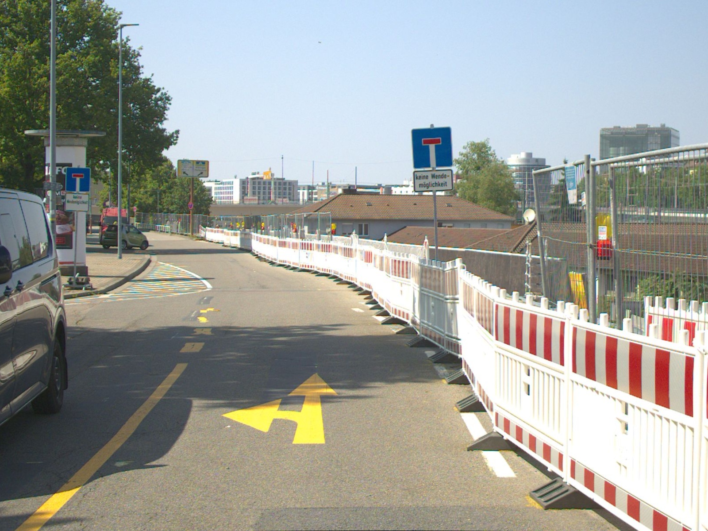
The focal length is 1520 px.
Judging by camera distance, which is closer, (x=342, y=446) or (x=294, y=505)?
(x=294, y=505)

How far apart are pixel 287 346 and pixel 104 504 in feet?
34.8

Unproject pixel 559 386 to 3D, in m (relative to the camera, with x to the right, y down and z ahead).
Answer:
(1.20, 0.71, 8.89)

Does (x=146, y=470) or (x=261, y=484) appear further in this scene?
(x=146, y=470)

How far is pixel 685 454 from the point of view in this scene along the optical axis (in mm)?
6599

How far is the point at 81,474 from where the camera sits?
989 centimetres

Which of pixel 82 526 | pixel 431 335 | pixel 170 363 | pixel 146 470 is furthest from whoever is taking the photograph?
pixel 431 335

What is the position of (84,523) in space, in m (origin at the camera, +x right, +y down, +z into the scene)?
(-1.45, 1.38, 8.19)

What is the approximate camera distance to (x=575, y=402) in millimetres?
8458

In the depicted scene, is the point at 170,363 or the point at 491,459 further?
the point at 170,363

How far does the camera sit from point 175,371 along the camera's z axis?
16.3 m

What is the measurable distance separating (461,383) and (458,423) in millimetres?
2672

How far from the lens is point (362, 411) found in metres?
12.9

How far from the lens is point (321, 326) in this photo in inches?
910

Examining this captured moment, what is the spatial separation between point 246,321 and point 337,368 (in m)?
8.38

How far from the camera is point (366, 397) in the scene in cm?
1392

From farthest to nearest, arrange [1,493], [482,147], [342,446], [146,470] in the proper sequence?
[482,147] > [342,446] > [146,470] > [1,493]

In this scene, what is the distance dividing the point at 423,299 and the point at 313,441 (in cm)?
1034

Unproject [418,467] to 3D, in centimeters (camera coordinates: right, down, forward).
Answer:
(42, 132, 995)

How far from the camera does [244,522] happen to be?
8.10 metres

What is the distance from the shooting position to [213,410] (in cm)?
1304

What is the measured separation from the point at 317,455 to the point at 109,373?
6502 mm

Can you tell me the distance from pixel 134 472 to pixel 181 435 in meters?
1.63
